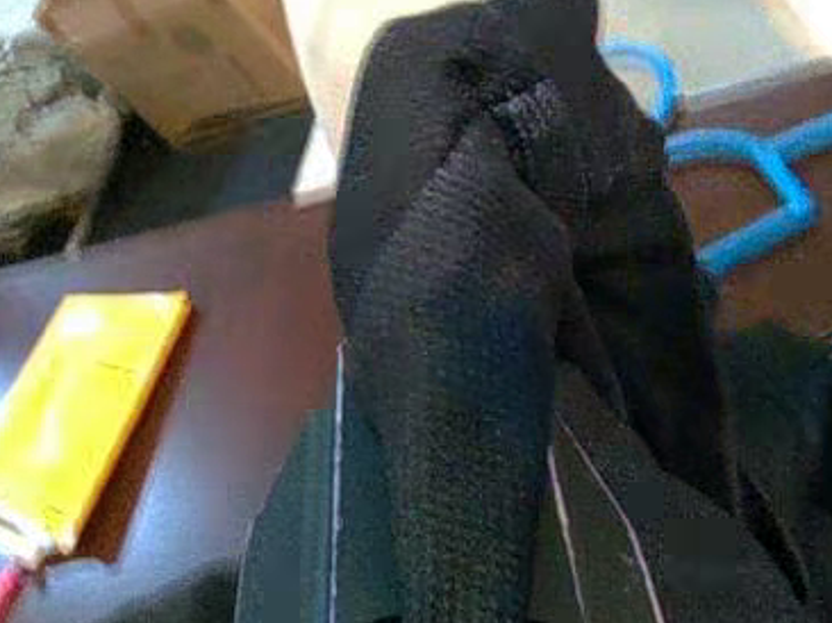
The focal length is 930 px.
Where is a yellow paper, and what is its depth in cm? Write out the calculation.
Pixel: (87, 380)
Edges: (13, 524), (127, 296)
Apparent size = sqrt((127 - 13)**2 + (524 - 296)**2) = 255 px
Physical size ~ 13.8 cm
Depth = focal length * physical size / apparent size = 930 * 13.8 / 255 = 50.3 cm
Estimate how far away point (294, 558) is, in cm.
6.6
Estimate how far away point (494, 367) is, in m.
0.070
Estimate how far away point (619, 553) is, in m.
0.065
